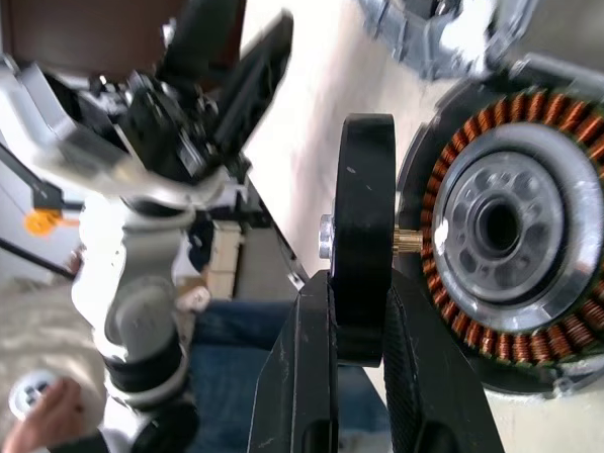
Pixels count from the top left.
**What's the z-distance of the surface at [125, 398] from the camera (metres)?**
0.293m

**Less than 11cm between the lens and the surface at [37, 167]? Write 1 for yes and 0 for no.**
0

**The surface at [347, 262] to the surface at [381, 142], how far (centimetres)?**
3.0cm

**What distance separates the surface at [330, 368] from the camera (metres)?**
0.069m

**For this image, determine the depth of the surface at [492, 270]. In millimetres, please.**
135mm

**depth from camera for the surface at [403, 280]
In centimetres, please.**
9.0cm

